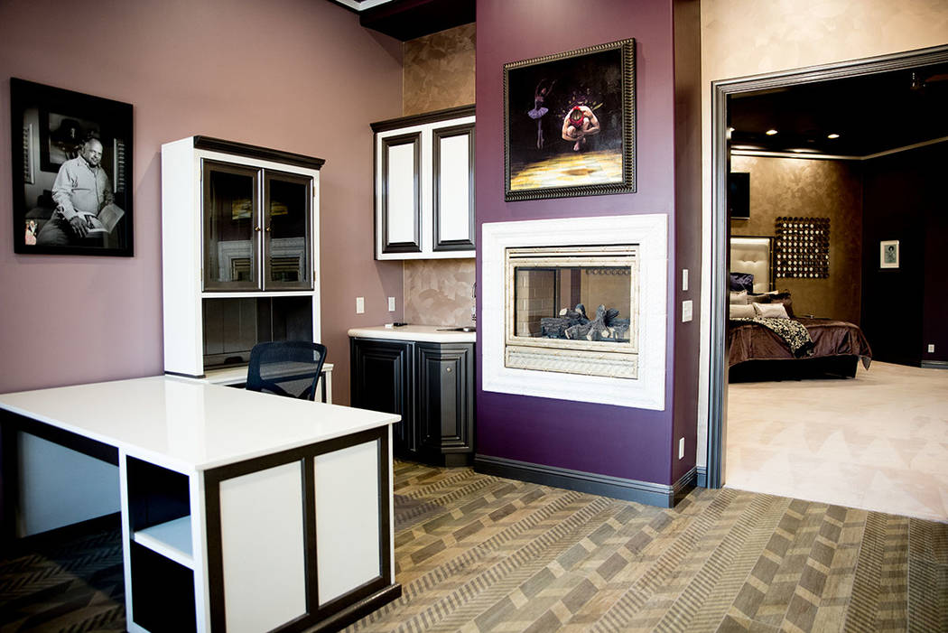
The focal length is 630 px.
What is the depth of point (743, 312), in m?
7.86
